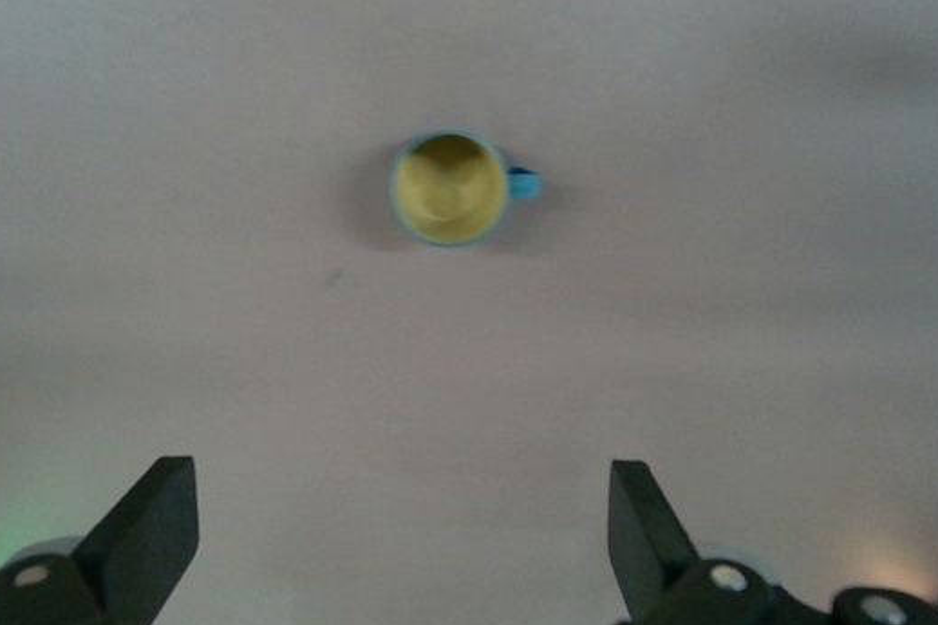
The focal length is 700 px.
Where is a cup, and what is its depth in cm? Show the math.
Location: (454, 186)
Edges: (425, 241), (488, 143)
Size in pixels = sqrt((488 - 425)^2 + (241 - 143)^2) = 117 px
Actual size ≈ 8.3 cm
Distance = focal length * actual size / size in pixels = 700 * 8.3 / 117 = 49.7 cm
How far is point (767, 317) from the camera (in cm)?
62.2
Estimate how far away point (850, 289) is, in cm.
62.4
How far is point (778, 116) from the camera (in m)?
0.59
